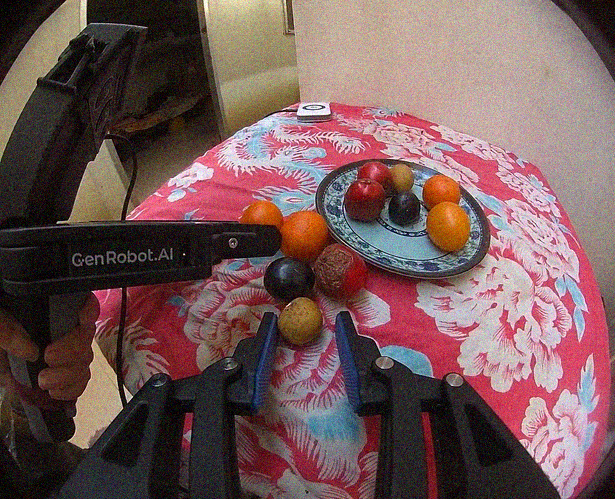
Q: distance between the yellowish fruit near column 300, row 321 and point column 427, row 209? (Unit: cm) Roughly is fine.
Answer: Close to 15cm.
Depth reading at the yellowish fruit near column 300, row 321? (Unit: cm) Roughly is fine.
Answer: The camera is 11cm from the yellowish fruit near column 300, row 321.
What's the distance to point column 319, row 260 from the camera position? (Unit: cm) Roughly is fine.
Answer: Point column 319, row 260 sits about 13cm away.
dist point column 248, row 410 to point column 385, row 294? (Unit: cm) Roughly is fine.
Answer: My estimate is 10cm.
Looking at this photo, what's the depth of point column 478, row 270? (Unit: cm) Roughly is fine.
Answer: Estimated at 14cm.
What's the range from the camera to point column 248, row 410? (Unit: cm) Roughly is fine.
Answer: Its depth is about 6cm.
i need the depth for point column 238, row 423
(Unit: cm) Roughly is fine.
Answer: Approximately 9cm.
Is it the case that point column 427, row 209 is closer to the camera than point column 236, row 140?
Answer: Yes.
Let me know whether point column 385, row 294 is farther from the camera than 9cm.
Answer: Yes.
